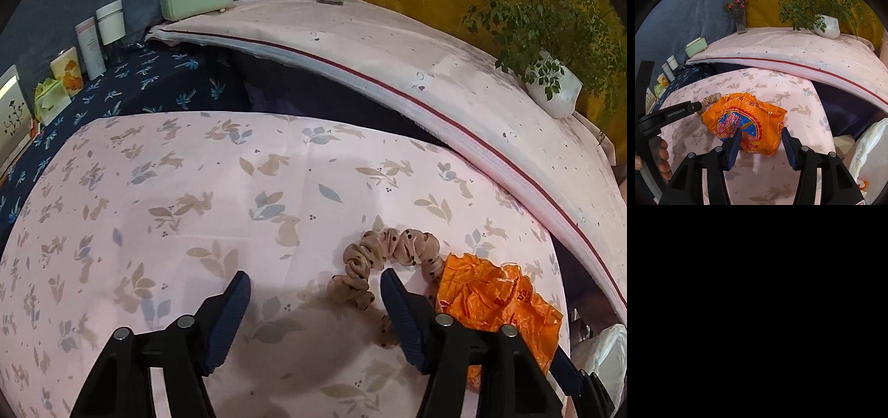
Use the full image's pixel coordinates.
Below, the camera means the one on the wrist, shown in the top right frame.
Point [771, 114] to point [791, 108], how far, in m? 0.04 meters
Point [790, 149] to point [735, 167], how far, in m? 0.08 meters
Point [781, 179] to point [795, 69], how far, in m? 0.21 meters
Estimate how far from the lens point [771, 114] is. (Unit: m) 0.14 meters
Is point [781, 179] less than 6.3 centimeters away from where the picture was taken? no
